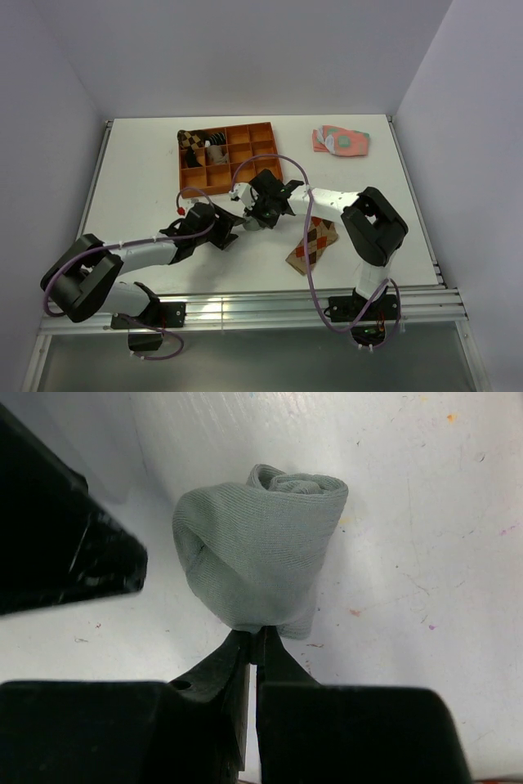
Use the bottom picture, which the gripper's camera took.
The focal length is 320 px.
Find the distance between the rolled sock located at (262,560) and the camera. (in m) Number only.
0.108

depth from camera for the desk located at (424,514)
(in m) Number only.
0.145

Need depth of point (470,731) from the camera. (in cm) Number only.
19.5

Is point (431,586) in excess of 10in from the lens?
No.

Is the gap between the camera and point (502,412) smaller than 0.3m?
Yes.

